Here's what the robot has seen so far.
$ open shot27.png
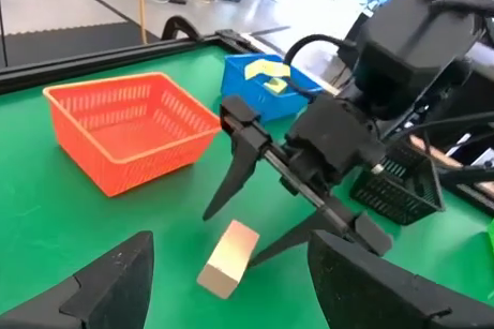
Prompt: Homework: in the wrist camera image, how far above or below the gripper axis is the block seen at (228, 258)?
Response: 100 mm down

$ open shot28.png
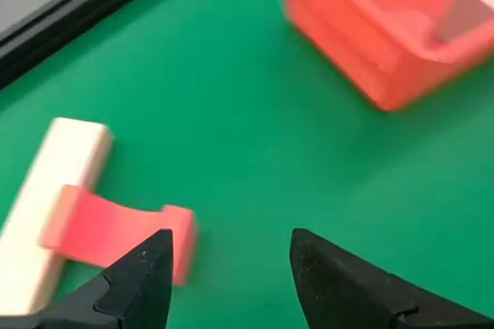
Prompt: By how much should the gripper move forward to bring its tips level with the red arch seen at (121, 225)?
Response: 54 mm

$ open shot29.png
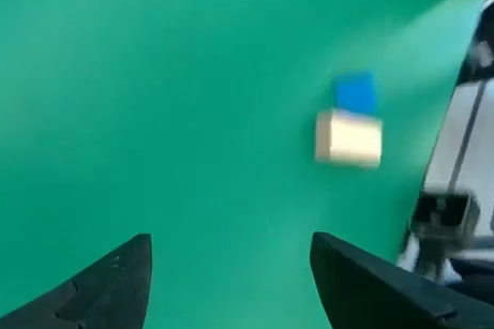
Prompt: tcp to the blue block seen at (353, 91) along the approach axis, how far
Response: 191 mm

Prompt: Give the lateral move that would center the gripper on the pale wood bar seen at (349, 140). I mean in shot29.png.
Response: 103 mm right

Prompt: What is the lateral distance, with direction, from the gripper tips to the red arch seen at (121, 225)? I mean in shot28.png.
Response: 47 mm left

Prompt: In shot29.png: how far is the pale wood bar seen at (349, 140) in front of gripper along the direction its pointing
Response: 164 mm

